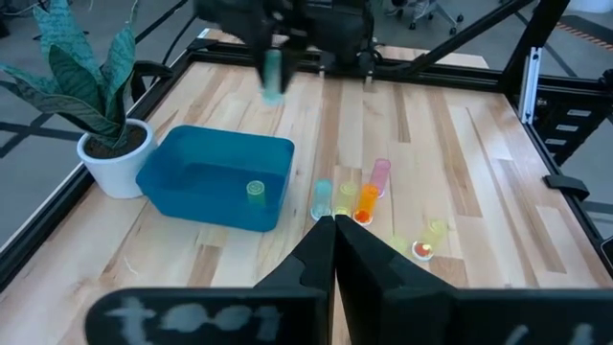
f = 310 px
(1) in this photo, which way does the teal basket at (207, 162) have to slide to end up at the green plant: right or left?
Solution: left
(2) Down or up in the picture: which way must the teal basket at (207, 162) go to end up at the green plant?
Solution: up
